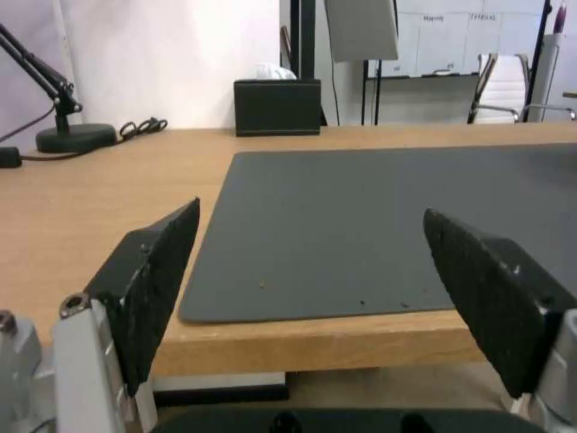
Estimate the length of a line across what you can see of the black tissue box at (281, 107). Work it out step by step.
True size ≈ 19.9 cm
Edges: (235, 108), (320, 107)
Size in pixels = √((320 − 235)² + (108 − 107)²) = 85 px
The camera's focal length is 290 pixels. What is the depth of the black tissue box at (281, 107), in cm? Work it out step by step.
Depth = focal length × true size ÷ size in pixels = 290 × 19.9 ÷ 85 = 67.9 cm
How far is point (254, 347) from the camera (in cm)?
19.9
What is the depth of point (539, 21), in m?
2.791
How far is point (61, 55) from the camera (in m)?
0.709
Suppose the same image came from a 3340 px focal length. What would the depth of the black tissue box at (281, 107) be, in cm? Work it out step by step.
Depth = focal length × true size ÷ size in pixels = 3340 × 19.9 ÷ 85 = 782.0 cm
